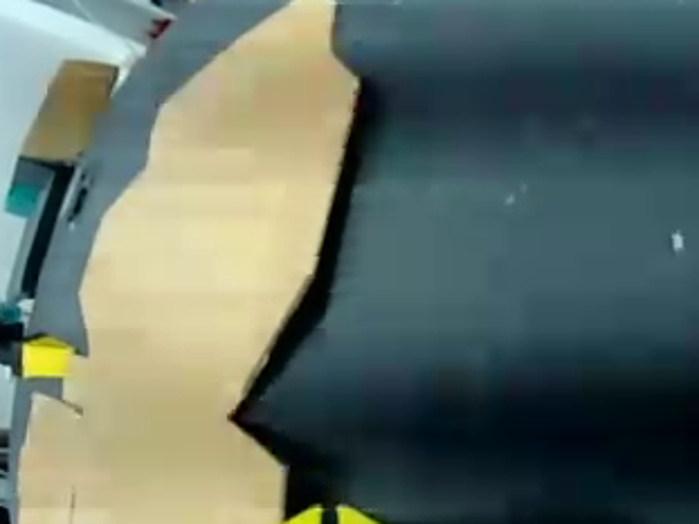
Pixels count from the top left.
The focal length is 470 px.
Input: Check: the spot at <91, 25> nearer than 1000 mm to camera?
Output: no
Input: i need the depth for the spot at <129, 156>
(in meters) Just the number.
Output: 0.382
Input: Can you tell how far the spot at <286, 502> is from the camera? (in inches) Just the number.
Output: 4.3
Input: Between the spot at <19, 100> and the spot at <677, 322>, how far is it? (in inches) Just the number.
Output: 141.3
